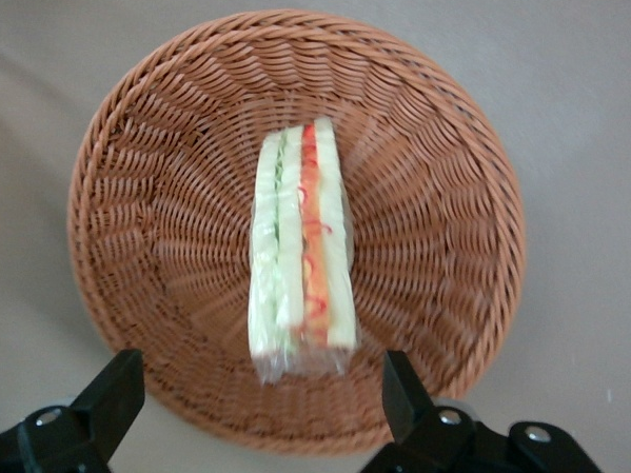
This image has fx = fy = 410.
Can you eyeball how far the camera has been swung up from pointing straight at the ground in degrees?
18 deg
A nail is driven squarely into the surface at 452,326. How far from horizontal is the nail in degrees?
28 deg
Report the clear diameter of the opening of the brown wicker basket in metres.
0.272 metres
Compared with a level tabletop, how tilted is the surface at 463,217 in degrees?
62 deg
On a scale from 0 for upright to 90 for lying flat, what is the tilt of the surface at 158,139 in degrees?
32 deg
